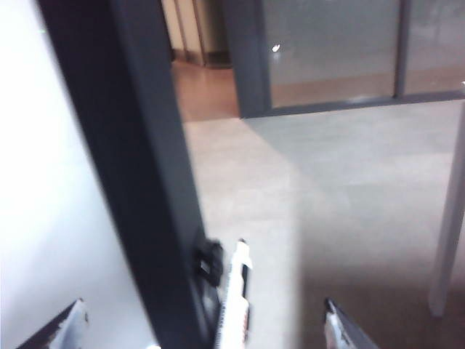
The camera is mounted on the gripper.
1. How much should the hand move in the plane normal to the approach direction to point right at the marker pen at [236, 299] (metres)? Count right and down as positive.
[0.007, 0.093]
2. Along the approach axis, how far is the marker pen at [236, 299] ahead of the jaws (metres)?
0.073
